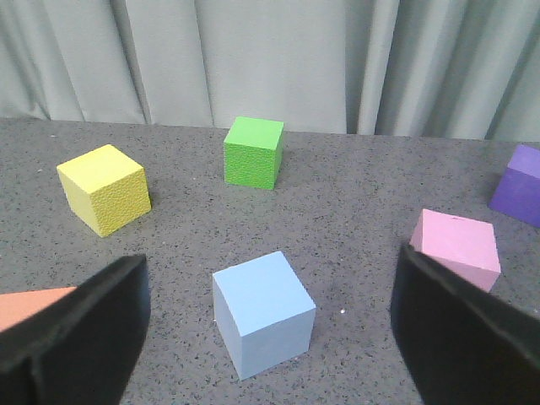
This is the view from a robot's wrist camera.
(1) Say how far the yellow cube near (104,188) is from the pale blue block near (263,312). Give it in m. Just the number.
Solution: 0.204
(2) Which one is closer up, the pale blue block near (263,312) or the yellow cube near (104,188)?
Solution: pale blue block
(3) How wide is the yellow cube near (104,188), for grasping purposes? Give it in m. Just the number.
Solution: 0.088
